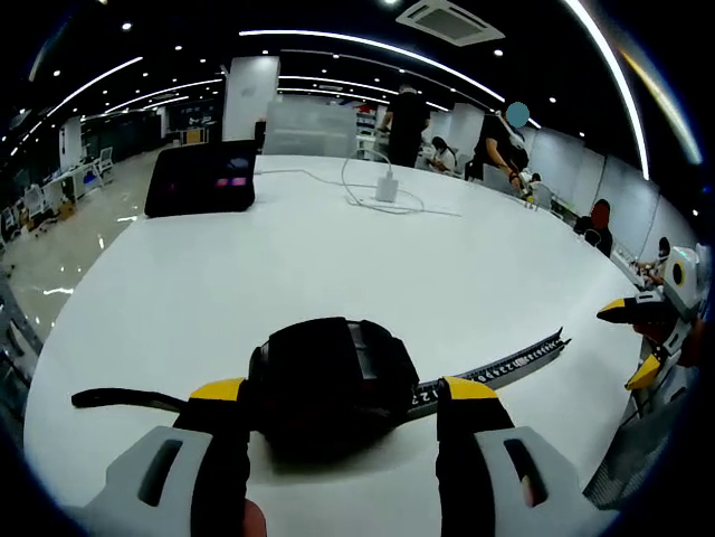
Which is the more faraway one, the surface at 284,76 or the surface at 457,341?
1) the surface at 457,341 2) the surface at 284,76
2
How far away does the surface at 484,394 sit from the point where this was shot?
1) 8.2 centimeters 2) 5.0 centimeters
1
dist the surface at 320,147 to the surface at 342,262?
1) 97.1 centimeters 2) 60.9 centimeters
1
Which is closer to the camera if you compare the surface at 320,147 and the surface at 342,262?
1) the surface at 320,147 2) the surface at 342,262
2
the depth at the surface at 217,365?
1) 15.7 centimeters 2) 8.2 centimeters
1
the depth at the surface at 480,248?
1) 10.3 centimeters 2) 83.7 centimeters 3) 41.6 centimeters 4) 20.7 centimeters
3
